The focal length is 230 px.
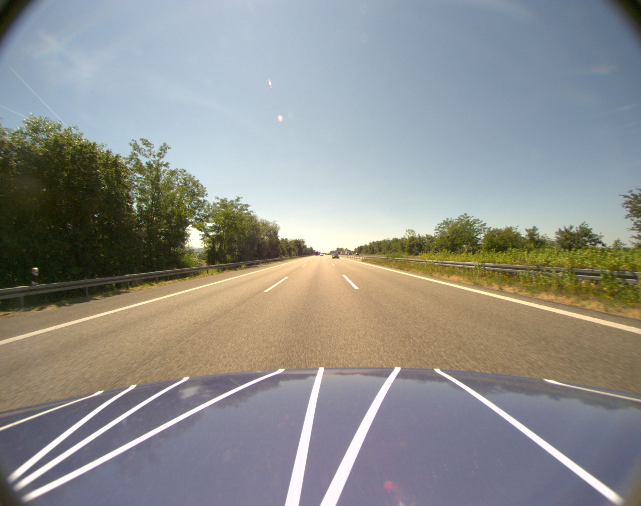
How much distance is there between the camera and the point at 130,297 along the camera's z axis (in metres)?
10.1

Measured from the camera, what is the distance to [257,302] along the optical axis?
7.87m

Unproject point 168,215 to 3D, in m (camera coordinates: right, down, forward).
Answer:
(-13.22, -3.42, 19.39)

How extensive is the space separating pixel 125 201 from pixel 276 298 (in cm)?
1063

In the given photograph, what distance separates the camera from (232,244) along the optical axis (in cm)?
3221

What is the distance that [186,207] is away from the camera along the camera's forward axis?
21348 mm

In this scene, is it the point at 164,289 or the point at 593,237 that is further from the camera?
the point at 593,237

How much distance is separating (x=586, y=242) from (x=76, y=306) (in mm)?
47178

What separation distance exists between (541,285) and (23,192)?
2181cm

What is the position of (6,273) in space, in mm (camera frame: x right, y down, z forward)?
(-13147, 757, 9393)

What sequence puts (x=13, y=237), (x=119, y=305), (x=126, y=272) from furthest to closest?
(x=126, y=272) → (x=13, y=237) → (x=119, y=305)

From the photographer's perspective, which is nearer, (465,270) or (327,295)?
(327,295)

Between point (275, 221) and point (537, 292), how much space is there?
5106 centimetres

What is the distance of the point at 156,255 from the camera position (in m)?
17.6

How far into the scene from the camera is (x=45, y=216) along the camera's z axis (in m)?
10.7

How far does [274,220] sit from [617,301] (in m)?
52.8

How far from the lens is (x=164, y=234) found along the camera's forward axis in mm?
18608

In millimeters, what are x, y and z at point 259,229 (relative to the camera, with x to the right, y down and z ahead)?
(-11283, -4712, 40610)

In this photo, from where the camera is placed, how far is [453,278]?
12.0 m

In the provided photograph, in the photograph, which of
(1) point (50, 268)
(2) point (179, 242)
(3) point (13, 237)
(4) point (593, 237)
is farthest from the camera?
(4) point (593, 237)

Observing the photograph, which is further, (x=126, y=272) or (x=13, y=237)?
(x=126, y=272)

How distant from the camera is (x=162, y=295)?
1007 cm

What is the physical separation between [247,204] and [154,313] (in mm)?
25876
